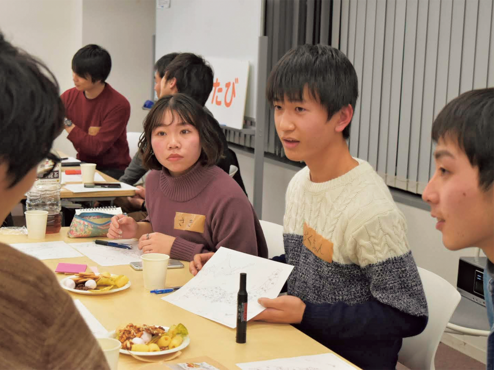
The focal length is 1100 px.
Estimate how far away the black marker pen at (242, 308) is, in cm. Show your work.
Edges: (243, 272), (241, 343)
Actual size across the view: about 15.5 cm
Apparent size = sqrt((243 - 241)^2 + (343 - 272)^2) = 71 px
Distance from the camera = focal length * actual size / apparent size = 1100 * 15.5 / 71 = 240.1 cm
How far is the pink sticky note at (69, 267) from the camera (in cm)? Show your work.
Edges: (56, 267), (86, 269)
Actual size across the view: about 7.6 cm
Apparent size = sqrt((86 - 56)^2 + (269 - 267)^2) = 30 px
Distance from the camera = focal length * actual size / apparent size = 1100 * 7.6 / 30 = 278.7 cm
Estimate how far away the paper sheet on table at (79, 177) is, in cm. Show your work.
Edges: (61, 179), (105, 179)
Actual size across the view: about 16.9 cm
Apparent size = 105 - 61 = 44 px
Distance from the camera = focal length * actual size / apparent size = 1100 * 16.9 / 44 = 422.5 cm
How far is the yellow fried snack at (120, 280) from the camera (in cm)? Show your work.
Edges: (114, 281), (128, 281)
Actual size across the view: about 3.5 cm
Apparent size = 128 - 114 = 14 px
Distance from the camera = focal length * actual size / apparent size = 1100 * 3.5 / 14 = 275.0 cm
